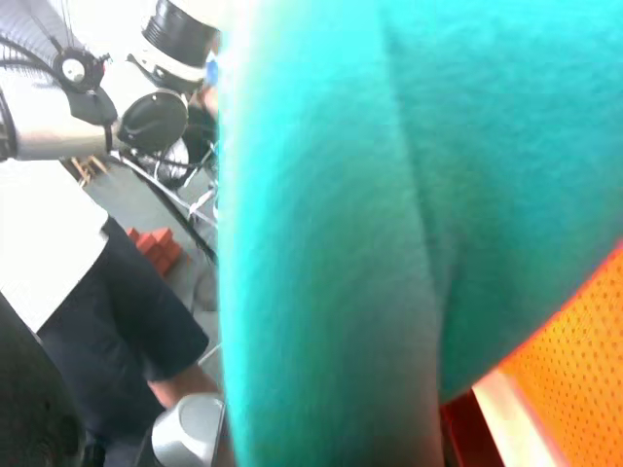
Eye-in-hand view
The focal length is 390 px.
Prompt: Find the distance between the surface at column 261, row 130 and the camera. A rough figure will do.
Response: ~7 cm

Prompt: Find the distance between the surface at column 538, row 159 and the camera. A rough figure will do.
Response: ~7 cm

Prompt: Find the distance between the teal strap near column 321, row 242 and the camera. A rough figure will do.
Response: ~7 cm

